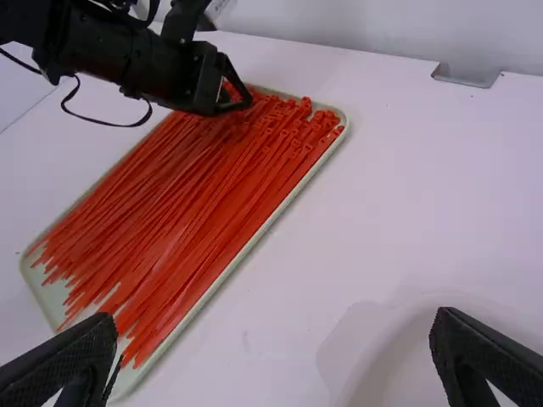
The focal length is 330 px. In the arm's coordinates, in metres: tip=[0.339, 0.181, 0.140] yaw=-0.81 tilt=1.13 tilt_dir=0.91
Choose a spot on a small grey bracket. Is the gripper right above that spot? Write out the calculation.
Small grey bracket: at (442, 74)
Going straight down, the gripper lands at: (344, 395)
Error right in the image ≈ 0.152 m
Error up in the image ≈ 0.325 m
Image right, in the arm's axes = (cos(yaw), sin(yaw)) = (cos(-0.81), sin(-0.81)) = (0.689, -0.724)
Image up, in the arm's axes = (-sin(yaw), cos(yaw)) = (0.724, 0.689)
Move = error right · image right + error up · image up = 0.152 · (0.689, -0.724) + 0.325 · (0.724, 0.689) = (0.340, 0.114) m
New position = tip + move = (0.339, 0.181) + (0.340, 0.114) = (0.679, 0.295) m
Length of the move = √(0.340² + 0.114²) = 0.359 m
Lined up (within 0.02 m)? 0.359 ≥ 0.02, so no
